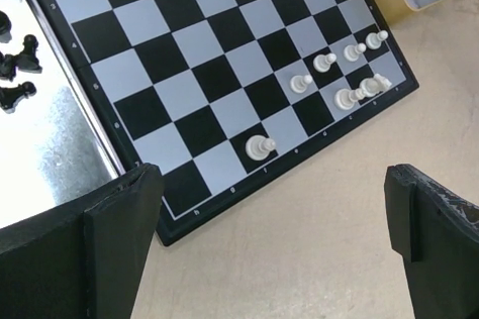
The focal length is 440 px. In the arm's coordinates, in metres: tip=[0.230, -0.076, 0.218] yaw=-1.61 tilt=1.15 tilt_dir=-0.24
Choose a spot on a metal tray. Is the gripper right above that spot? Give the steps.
Metal tray: pixel (18, 156)
Where the gripper would land: (177, 199)
Offset right in the picture ≈ -0.106 m
Offset up in the picture ≈ 0.025 m
Picture right, in the arm's axes = (cos(yaw), sin(yaw)) = (cos(-1.61), sin(-1.61)) = (-0.039, -0.999)
Picture up, in the arm's axes = (-sin(yaw), cos(yaw)) = (0.999, -0.039)
Move = offset right × picture right + offset up × picture up = -0.106 × (-0.039, -0.999) + 0.025 × (0.999, -0.039) = (0.029, 0.105) m
Goal = tip + move = (0.230, -0.076) + (0.029, 0.105) = (0.259, 0.029) m
Distance to move = √(0.029² + 0.105²) = 0.109 m
Lined up (within 0.02 m)? 0.109 ≥ 0.02, so no
